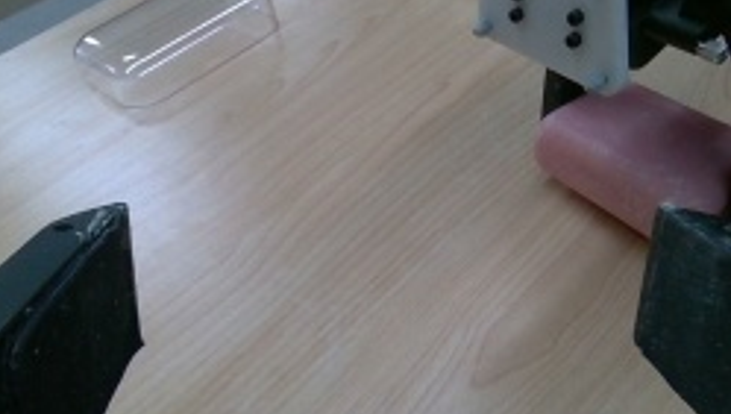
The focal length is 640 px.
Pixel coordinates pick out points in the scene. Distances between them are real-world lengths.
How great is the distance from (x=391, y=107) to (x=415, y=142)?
1.41 inches

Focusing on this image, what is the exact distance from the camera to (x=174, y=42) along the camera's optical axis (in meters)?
0.420

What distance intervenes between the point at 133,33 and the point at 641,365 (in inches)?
14.94

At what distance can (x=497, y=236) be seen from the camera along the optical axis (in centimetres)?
28.4

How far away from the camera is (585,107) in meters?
0.282

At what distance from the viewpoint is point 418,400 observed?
23.2 cm

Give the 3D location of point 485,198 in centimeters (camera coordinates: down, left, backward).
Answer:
(-0.4, -5.6, -30.3)

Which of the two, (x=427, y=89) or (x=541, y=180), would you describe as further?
(x=427, y=89)

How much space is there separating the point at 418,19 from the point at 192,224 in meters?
0.217

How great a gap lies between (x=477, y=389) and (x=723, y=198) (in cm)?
11.3

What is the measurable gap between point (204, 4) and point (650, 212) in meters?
0.336

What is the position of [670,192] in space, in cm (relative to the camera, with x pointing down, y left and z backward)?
(-0.5, -11.3, -24.5)

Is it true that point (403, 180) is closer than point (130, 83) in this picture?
Yes

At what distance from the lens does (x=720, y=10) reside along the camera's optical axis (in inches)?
7.44

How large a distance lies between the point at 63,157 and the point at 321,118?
166mm

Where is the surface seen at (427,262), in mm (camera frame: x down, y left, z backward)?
(24, -26, -279)

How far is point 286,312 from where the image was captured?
10.66 inches

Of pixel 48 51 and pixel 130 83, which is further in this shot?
pixel 48 51

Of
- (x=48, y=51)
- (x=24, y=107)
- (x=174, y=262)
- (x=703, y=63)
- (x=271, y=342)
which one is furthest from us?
(x=48, y=51)

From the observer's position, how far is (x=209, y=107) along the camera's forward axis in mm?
399

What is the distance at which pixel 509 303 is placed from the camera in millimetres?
258

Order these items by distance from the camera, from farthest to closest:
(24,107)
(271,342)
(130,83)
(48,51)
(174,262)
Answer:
(48,51)
(24,107)
(130,83)
(174,262)
(271,342)

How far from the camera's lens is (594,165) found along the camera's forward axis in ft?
0.872
